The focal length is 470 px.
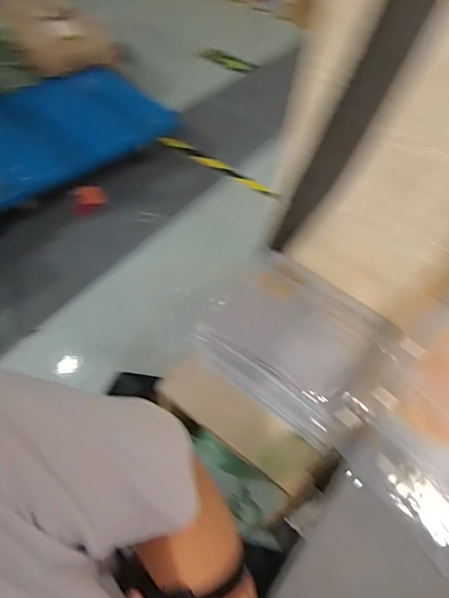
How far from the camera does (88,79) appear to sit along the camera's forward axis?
6.360 ft

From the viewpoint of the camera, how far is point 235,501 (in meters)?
1.12

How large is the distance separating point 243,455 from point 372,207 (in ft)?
1.78

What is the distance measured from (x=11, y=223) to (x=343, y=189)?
1239 millimetres

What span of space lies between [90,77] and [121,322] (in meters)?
1.17

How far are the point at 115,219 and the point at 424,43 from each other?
1317 mm

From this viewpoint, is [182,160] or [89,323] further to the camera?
[182,160]

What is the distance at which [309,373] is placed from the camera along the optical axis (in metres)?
0.85

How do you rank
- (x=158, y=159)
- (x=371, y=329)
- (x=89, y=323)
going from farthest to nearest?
(x=158, y=159), (x=89, y=323), (x=371, y=329)

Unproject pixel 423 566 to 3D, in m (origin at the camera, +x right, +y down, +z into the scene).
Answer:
(0.209, 0.281, 0.497)

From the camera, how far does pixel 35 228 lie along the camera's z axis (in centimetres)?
163.2

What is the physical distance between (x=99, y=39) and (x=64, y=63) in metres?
0.17

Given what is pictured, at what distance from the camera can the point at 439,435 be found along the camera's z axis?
1.894ft

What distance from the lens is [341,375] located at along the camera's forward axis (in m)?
0.83

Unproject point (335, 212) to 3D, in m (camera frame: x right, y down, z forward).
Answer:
(0.197, -0.155, 0.842)

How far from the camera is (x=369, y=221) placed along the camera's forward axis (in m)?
0.82

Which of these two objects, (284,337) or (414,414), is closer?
(414,414)

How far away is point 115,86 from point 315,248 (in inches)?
56.37

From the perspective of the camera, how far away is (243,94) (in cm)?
220.4

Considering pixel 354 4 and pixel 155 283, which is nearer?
pixel 354 4

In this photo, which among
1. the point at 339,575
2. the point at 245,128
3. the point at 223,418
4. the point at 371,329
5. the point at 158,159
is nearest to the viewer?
the point at 339,575

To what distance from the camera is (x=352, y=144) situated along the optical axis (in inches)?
29.09

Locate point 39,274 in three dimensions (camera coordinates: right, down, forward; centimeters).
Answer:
(-63.6, -8.3, 159.9)
